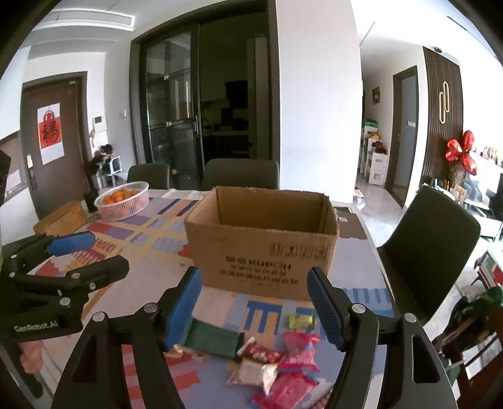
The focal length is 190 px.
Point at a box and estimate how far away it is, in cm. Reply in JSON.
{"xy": [257, 242], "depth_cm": 26.5}
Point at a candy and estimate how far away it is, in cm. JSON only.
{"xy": [297, 321], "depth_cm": 26.7}
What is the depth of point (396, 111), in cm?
223.8
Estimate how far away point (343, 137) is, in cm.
119.6
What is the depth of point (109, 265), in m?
0.106
